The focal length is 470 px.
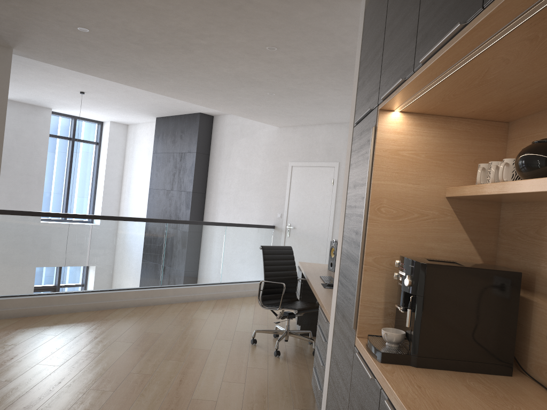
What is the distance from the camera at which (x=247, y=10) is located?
3.21 metres

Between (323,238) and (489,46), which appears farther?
(323,238)

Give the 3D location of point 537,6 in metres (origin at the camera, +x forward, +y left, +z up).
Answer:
(1.01, -0.56, 0.42)

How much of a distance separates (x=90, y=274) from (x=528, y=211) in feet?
15.9

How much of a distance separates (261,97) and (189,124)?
3.49 meters

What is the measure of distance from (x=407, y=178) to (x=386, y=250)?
335 mm

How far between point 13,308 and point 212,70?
317 cm

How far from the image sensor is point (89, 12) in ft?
11.5

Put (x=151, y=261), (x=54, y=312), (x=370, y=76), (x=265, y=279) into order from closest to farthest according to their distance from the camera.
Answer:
(x=370, y=76)
(x=265, y=279)
(x=54, y=312)
(x=151, y=261)

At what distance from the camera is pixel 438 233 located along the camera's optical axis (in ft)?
6.97

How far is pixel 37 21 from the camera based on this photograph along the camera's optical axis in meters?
3.83

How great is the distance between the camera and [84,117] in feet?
35.1

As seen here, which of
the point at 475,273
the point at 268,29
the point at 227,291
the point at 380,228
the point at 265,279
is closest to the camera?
the point at 475,273

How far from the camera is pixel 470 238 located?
2127 mm

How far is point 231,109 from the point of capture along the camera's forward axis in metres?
6.65

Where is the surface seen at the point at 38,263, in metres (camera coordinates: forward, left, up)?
(5.09, 2.53, -0.63)

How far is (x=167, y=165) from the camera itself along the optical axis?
9354 millimetres

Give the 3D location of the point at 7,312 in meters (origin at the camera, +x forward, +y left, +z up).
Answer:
(4.80, 2.70, -1.09)

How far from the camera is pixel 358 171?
2460mm

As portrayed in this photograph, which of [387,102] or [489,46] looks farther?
[387,102]

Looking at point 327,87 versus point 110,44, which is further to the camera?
point 327,87

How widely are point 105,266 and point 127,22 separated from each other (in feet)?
9.97

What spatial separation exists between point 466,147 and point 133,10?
8.31 feet
